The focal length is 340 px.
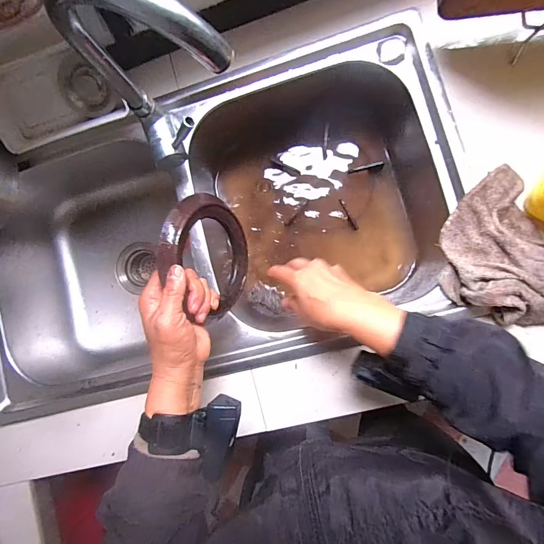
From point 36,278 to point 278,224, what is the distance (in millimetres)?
494

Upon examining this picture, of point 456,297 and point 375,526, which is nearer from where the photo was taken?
point 375,526

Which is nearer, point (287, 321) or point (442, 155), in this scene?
point (442, 155)

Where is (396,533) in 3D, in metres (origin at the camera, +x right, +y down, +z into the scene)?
(0.071, 0.150, 0.208)

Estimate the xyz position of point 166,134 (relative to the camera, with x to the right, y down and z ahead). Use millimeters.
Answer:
(-148, -192, 461)

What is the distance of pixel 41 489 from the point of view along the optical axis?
1.755 feet

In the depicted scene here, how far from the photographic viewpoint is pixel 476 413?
0.309 meters

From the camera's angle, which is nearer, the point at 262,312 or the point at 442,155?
the point at 442,155

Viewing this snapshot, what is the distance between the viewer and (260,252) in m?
0.664

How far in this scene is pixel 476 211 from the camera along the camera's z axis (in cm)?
45.5

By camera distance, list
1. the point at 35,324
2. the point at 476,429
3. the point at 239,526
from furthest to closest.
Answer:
the point at 35,324 > the point at 476,429 > the point at 239,526

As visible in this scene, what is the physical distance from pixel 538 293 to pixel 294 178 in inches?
15.87

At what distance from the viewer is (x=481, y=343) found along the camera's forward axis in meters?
0.313

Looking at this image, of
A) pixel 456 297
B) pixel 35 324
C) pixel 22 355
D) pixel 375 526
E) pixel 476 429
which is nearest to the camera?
pixel 375 526

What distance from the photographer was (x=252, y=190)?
0.651 metres

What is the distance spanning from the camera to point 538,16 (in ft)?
1.355

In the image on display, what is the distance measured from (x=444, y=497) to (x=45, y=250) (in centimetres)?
76.0

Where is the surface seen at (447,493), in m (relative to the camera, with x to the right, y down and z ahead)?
(0.105, 0.133, 0.218)

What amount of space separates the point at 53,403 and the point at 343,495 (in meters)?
0.517

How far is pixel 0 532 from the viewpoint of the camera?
0.520 meters

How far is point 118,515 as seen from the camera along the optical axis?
30.8cm

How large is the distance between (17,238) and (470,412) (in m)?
0.738

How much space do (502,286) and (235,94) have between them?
456 mm
